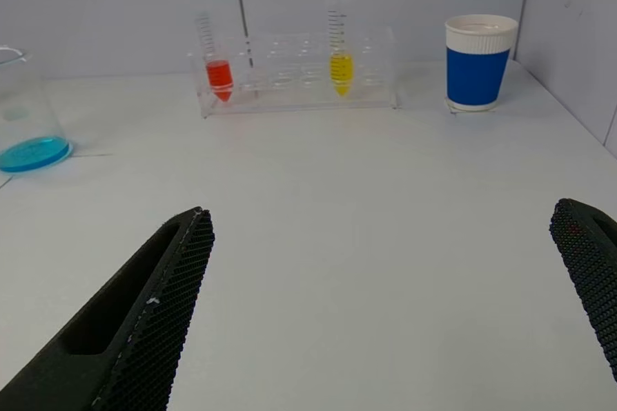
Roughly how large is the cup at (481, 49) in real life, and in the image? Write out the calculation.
True size ≈ 10.9 cm
Edges: (481, 14), (481, 110)
Size in the image = 110 - 14 = 96 px
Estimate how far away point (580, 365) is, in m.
0.247
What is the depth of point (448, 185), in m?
0.399
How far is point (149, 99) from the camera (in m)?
0.597
